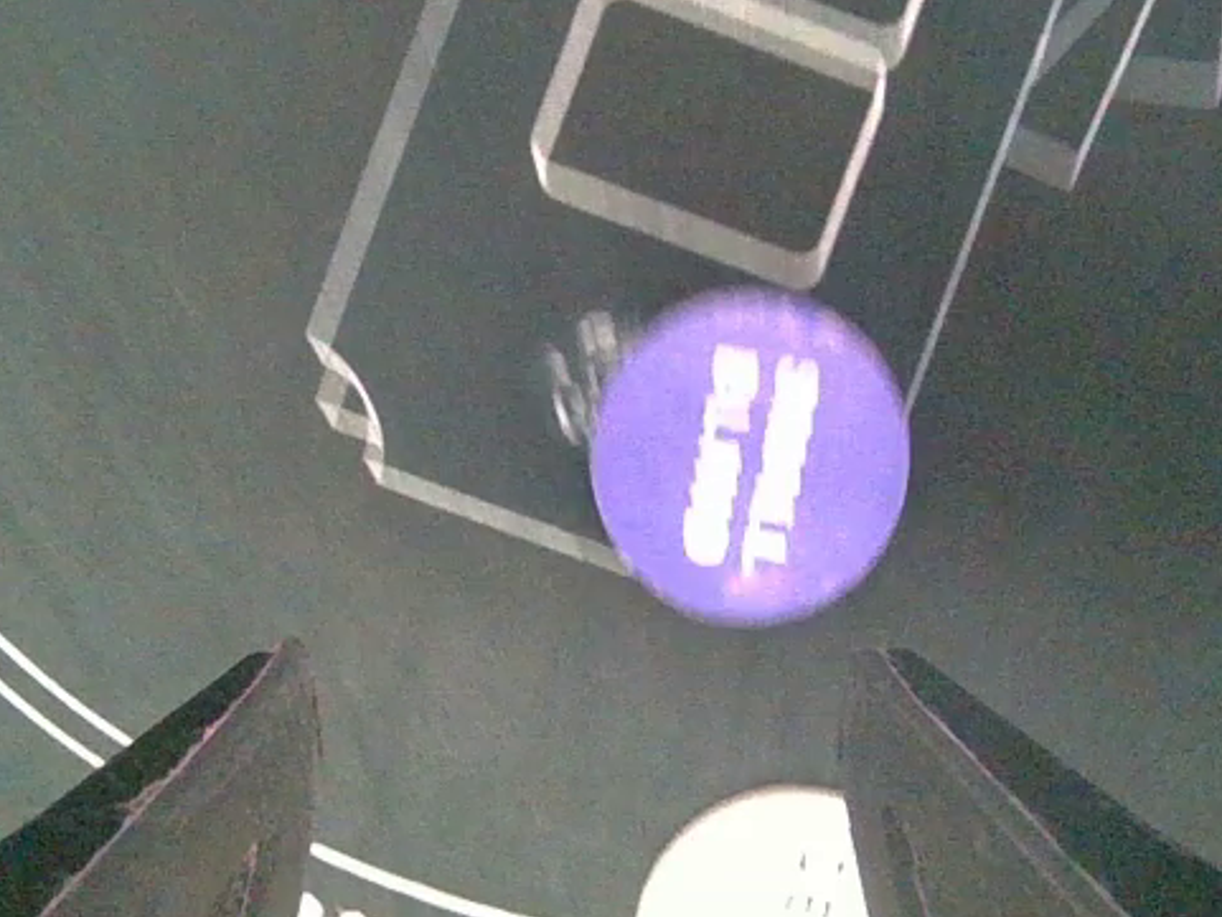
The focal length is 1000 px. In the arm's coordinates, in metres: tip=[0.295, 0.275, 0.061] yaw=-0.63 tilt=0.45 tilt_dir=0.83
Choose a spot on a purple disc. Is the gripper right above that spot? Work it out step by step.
Purple disc: pixel (750, 455)
Going straight down, the gripper lands at: (558, 575)
Error right in the picture ≈ 0.028 m
Error up in the picture ≈ 0.019 m
Picture right, in the arm's axes = (cos(yaw), sin(yaw)) = (cos(-0.63), sin(-0.63)) = (0.808, -0.589)
Picture up, in the arm's axes = (-sin(yaw), cos(yaw)) = (0.589, 0.808)
Move = error right * picture right + error up * picture up = 0.028 * (0.808, -0.589) + 0.019 * (0.589, 0.808) = (0.034, -0.001) m
Target = tip + move = (0.295, 0.275) + (0.034, -0.001) = (0.329, 0.274) m
Length of the move = sqrt(0.034^2 + (-0.001)^2) = 0.034 m
Lined up (within 0.02 m)? 0.034 >= 0.02, so no
